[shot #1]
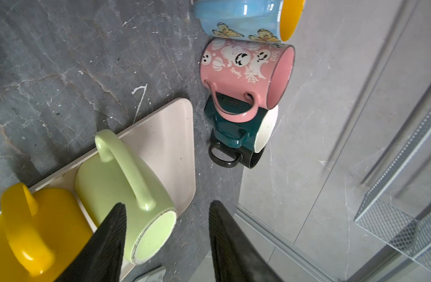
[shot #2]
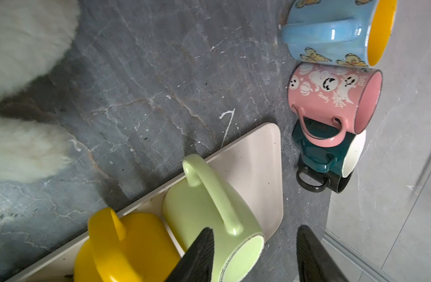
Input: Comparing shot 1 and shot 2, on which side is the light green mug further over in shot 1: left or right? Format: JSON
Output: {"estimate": "left"}
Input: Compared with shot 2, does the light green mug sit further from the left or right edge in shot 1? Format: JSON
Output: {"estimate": "right"}
